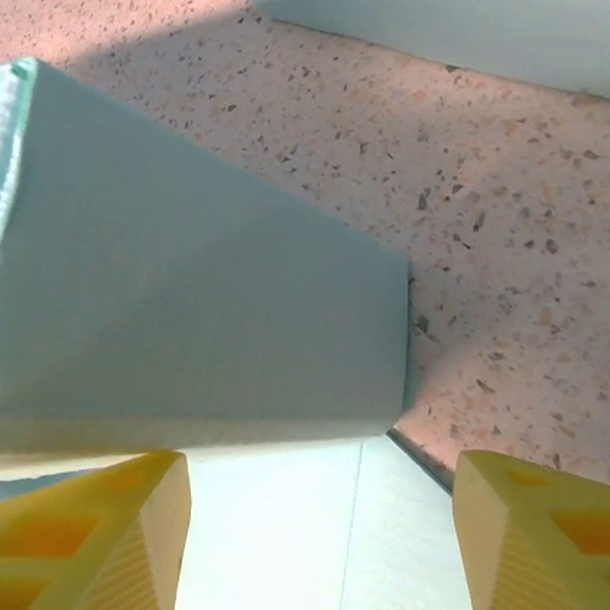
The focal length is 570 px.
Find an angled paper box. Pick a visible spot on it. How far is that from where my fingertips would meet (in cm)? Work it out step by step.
Where the fingertips would meet: pixel (319, 479), depth: about 9.3 cm
Angled paper box: pixel (114, 295), depth: about 7.2 cm
Forward = object depth - fingertip depth = 7.2 - 9.3 = -2.1 cm
Right of the fingertips: about -2.7 cm
Down from the fingertips: about -3.1 cm
Distance = sqrt(forward^2 + right^2 + down^2) = sqrt((-2.1)^2 + (-2.7)^2 + (-3.1)^2) = 4.6 cm
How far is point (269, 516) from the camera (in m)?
0.157
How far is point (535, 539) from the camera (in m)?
0.062
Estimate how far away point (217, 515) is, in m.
0.166
